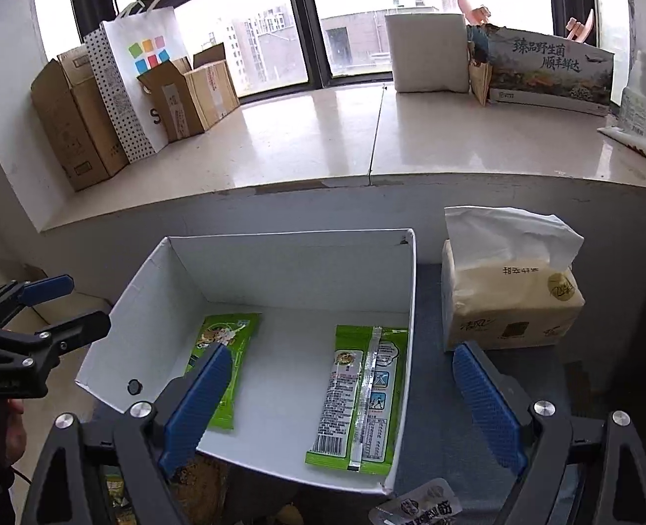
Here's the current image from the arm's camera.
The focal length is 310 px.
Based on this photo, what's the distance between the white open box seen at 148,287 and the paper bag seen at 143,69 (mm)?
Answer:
642 millimeters
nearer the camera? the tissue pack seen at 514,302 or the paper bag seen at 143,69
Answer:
the tissue pack
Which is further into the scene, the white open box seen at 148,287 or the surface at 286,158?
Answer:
the surface at 286,158
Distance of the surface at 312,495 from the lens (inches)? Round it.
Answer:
8 inches
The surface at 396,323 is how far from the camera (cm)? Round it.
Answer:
32 centimeters
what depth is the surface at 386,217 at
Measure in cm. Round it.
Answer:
35 centimeters
